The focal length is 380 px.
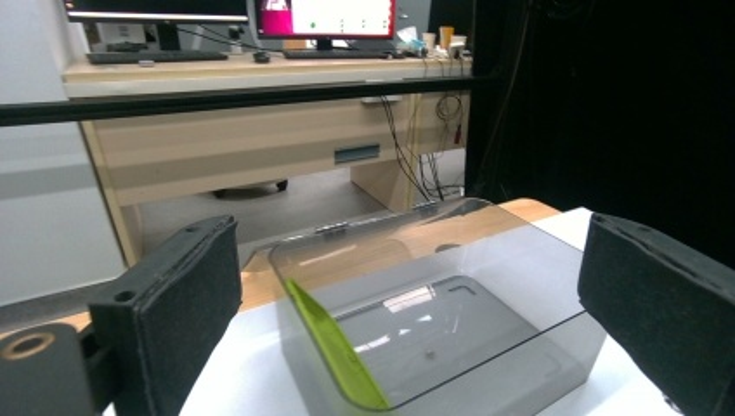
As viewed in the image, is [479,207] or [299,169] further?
[299,169]

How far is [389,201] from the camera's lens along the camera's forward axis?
2.008 meters

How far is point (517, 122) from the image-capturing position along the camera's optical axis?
142.4cm

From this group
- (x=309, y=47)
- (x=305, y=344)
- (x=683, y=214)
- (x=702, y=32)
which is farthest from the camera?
(x=309, y=47)

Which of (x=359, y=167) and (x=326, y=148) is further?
(x=359, y=167)

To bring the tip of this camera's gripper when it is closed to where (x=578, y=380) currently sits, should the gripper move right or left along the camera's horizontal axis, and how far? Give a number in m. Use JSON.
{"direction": "right", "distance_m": 0.157}

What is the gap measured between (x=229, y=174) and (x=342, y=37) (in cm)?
78.9

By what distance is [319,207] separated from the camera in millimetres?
1984

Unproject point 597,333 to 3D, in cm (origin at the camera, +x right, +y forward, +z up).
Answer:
(16.8, 27.2, -9.3)

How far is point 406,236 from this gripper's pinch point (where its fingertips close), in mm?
267

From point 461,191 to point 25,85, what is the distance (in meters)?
1.885

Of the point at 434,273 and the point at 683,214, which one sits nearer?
the point at 434,273

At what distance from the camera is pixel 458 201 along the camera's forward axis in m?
0.390

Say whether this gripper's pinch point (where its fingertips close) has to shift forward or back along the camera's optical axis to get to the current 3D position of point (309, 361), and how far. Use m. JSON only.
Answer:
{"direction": "forward", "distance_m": 0.122}

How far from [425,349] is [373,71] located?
1.265 meters

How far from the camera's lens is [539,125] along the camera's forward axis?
1.459 m

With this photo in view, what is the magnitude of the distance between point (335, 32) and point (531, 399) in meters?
1.648

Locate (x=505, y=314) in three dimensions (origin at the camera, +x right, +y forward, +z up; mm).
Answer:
(139, 375, -108)

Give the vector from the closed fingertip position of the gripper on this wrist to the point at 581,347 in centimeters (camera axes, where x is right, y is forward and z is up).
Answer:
(14.4, 15.6, -9.5)

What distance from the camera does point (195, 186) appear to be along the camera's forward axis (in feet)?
4.335

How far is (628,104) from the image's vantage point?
1.214m

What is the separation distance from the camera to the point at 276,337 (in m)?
0.345

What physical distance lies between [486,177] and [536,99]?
1.136 ft

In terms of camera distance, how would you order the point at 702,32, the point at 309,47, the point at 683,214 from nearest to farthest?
the point at 702,32 < the point at 683,214 < the point at 309,47

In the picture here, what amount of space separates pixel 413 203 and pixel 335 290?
1.562 meters

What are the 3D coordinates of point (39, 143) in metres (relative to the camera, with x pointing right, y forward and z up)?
(-0.913, 1.035, 0.178)

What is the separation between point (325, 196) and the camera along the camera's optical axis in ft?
6.890
